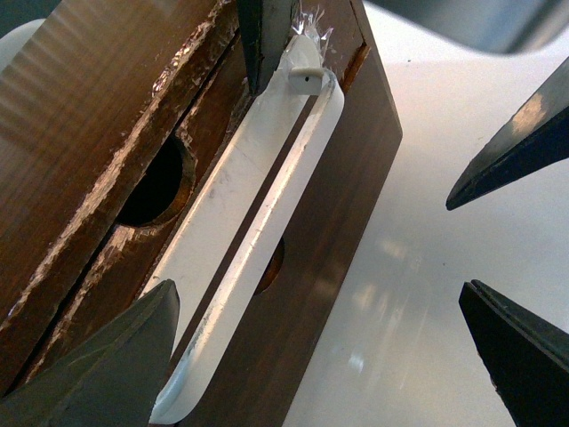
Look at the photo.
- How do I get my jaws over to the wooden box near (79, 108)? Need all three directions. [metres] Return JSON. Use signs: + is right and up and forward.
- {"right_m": -0.090, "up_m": 0.037, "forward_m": 0.066}
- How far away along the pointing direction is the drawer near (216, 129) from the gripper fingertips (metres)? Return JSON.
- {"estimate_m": 0.074}
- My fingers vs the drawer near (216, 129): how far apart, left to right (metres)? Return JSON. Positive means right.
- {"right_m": -0.038}
